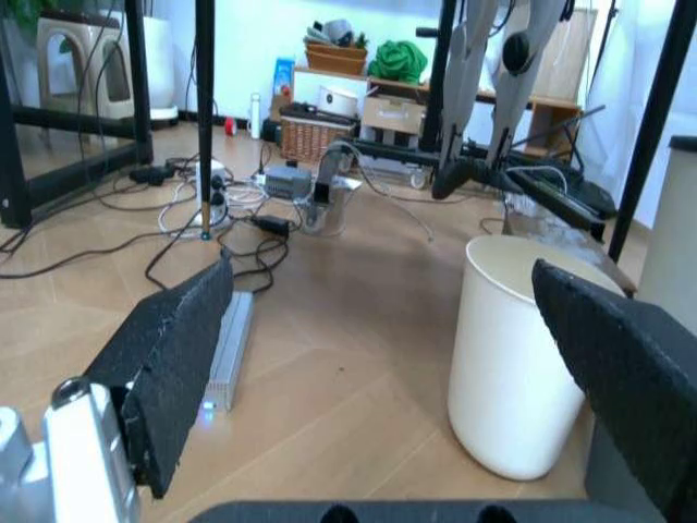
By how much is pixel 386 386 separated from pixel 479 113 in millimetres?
1956

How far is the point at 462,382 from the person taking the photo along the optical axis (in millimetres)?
578

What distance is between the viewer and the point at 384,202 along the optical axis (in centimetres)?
168.3

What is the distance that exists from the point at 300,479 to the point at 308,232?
818mm

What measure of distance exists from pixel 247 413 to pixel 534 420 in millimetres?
462

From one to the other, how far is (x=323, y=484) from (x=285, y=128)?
5.799 feet

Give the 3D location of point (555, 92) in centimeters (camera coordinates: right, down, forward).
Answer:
(132.1, -79.2, 219.4)

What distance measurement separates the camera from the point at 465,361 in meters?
0.564

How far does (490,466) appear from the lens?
0.563 meters

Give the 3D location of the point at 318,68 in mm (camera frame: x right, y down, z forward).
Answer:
(-171, -922, 2250)

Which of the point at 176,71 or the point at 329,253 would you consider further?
the point at 176,71

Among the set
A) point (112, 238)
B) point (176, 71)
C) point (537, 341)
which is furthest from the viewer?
point (176, 71)

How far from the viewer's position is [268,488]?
51.8 centimetres

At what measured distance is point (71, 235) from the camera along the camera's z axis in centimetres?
104.6

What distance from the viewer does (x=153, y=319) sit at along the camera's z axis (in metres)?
0.081

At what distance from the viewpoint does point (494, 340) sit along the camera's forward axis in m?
0.507

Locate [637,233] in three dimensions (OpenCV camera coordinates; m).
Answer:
(1.429, -0.098, 1.704)

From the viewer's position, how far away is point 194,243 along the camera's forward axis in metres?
1.112

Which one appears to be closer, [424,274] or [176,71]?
[424,274]

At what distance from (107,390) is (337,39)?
238.8 centimetres

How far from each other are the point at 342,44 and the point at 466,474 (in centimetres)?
211.1

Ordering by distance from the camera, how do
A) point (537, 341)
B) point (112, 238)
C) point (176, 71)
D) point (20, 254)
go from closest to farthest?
1. point (537, 341)
2. point (20, 254)
3. point (112, 238)
4. point (176, 71)
